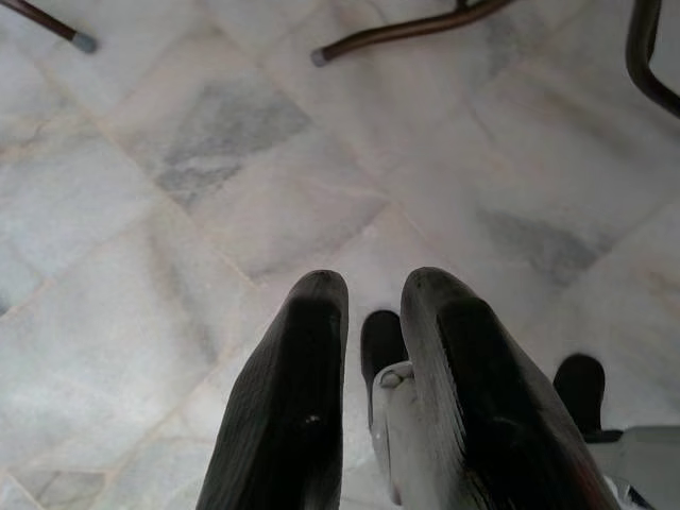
[request] Tell me which of pixel (662, 277) and pixel (594, 16) is more distant from the lens.
[reply] That's pixel (594, 16).
